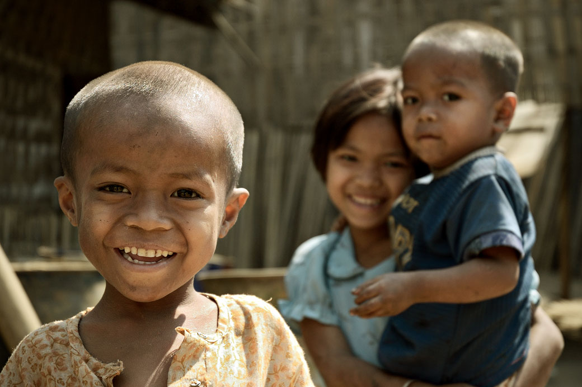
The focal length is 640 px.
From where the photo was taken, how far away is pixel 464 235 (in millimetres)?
2084

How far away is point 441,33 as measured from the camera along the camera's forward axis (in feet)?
7.61

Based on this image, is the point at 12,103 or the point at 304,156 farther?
the point at 304,156

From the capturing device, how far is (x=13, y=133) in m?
6.26

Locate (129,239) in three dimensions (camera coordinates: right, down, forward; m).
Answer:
(-0.36, 0.10, 1.45)

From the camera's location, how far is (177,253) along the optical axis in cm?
152

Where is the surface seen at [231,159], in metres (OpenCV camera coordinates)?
(-0.15, -0.09, 1.66)

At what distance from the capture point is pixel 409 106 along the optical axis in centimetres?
238

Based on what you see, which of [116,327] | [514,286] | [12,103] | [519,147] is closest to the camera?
[116,327]

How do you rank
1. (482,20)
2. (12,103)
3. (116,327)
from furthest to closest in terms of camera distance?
1. (482,20)
2. (12,103)
3. (116,327)

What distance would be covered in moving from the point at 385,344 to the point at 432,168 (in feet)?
2.22

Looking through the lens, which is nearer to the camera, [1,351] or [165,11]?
[1,351]

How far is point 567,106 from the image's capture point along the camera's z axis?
21.6 feet

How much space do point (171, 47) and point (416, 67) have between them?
716cm

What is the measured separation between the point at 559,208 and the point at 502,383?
21.3 feet

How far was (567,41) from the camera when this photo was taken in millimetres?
7555

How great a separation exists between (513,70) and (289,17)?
21.2 feet

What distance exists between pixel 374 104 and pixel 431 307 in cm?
86

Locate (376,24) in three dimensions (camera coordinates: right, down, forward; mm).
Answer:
(1082, -2146, 8141)

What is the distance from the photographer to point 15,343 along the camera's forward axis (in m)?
2.12

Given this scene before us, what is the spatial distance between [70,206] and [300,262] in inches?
50.4

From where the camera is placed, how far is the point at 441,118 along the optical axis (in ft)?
7.44
